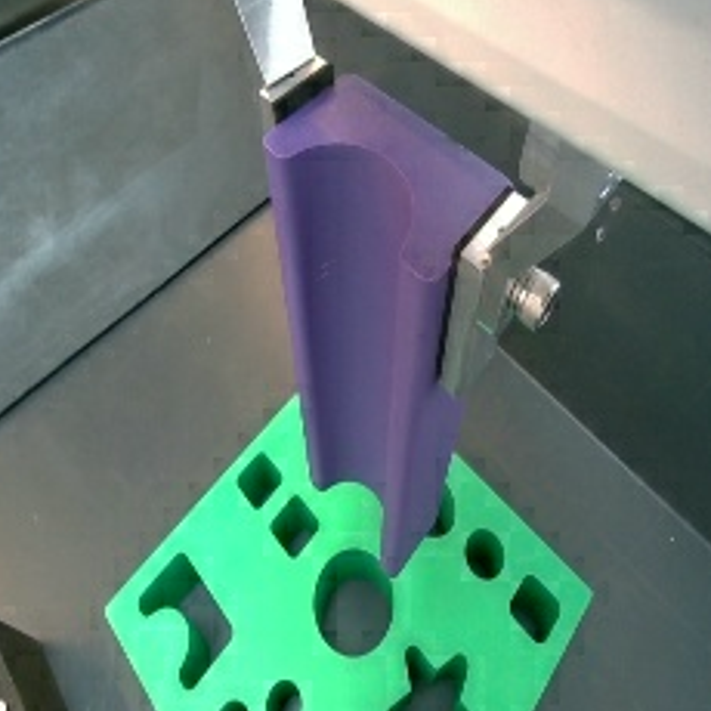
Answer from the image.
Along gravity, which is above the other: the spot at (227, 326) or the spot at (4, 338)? spot at (4, 338)
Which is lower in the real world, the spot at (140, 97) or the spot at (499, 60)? spot at (140, 97)
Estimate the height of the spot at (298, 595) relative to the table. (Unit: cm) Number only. 5.0
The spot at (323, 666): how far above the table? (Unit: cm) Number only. 5.0
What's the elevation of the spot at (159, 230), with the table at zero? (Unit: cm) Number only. 2.6
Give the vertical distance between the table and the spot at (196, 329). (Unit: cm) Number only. 0.0
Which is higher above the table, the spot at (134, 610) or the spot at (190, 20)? spot at (190, 20)
